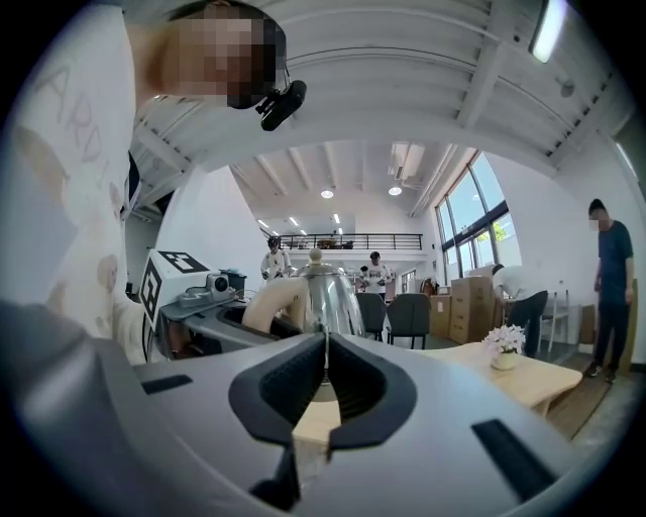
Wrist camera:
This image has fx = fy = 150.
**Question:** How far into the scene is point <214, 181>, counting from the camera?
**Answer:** 243.1 cm

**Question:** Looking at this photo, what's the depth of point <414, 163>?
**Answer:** 440.5 cm

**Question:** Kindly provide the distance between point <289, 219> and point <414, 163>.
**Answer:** 605.0 cm

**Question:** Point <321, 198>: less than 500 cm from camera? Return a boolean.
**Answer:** False

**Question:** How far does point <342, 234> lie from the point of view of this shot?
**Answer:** 709.0 cm

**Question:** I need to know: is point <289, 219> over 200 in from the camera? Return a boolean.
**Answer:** True

